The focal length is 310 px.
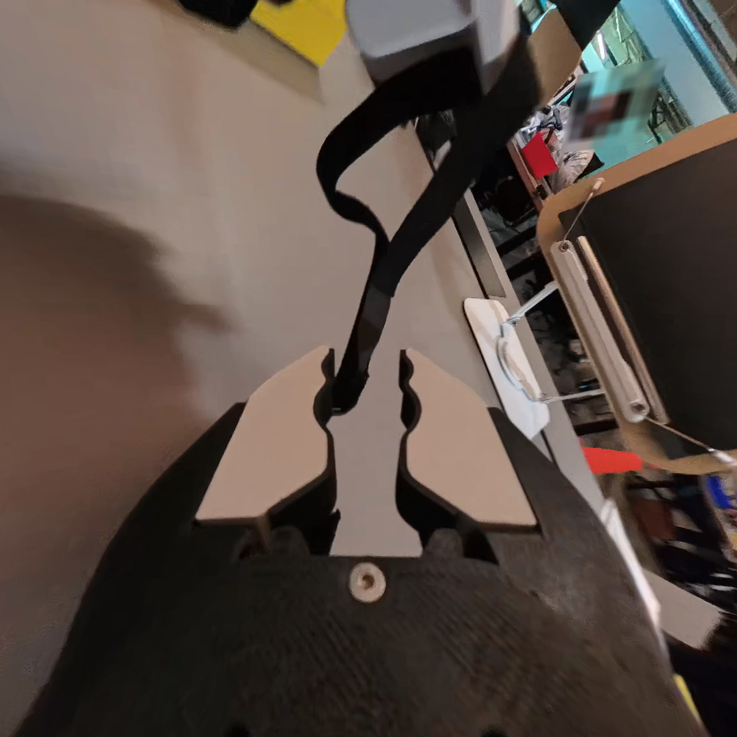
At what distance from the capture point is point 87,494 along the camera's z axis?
0.427 ft

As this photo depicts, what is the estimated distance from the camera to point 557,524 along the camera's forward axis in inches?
2.51

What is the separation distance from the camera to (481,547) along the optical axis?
2.47 inches

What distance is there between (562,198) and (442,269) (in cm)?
16.0

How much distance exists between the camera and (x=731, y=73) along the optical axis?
417.8 centimetres

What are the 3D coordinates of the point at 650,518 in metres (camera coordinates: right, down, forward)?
(3.095, 1.650, 3.395)

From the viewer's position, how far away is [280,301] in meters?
0.23

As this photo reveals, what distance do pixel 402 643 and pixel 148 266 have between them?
21.2cm

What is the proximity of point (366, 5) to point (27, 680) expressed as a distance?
26.8 cm

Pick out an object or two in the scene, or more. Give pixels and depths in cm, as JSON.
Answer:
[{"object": "strap", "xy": [379, 279], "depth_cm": 12.7}]

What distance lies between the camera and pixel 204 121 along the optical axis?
24.4 cm

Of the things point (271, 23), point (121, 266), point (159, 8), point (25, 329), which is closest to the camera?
point (25, 329)

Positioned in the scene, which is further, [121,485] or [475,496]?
[121,485]

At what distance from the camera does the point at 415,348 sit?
335mm

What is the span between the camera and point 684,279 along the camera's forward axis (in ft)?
1.03

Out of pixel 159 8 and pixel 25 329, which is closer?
pixel 25 329

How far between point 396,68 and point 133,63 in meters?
0.21

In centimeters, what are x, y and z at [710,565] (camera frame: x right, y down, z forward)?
(360.0, 207.4, 325.3)
